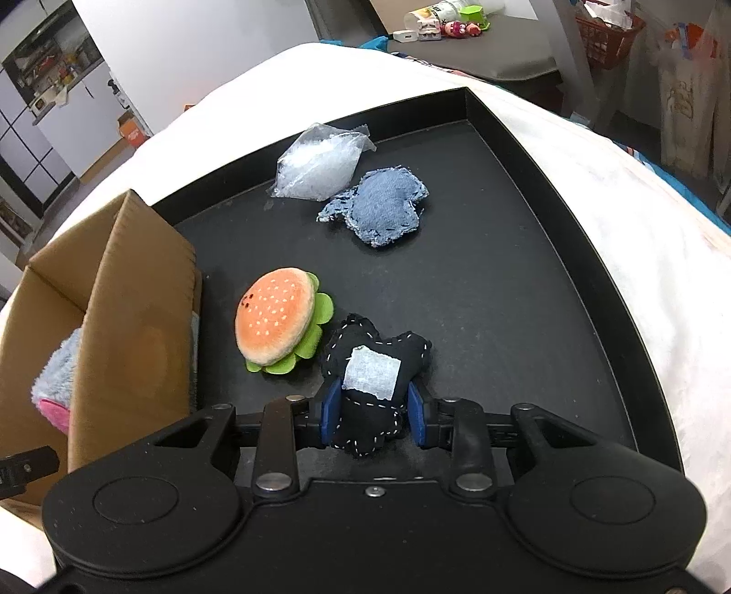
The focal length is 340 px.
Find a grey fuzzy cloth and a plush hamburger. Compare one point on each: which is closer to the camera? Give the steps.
Grey fuzzy cloth: at (379, 209), depth ≈ 20.1 cm
Plush hamburger: at (280, 314), depth ≈ 16.5 cm
Compare the depths: 16.5 < 20.1
Answer: plush hamburger
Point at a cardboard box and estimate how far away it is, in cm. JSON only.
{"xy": [120, 275], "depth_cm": 13.5}
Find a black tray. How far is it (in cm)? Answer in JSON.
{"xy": [516, 328], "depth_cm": 16.5}
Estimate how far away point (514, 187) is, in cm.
20.8
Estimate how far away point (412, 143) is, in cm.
24.7
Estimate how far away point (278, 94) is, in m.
0.383
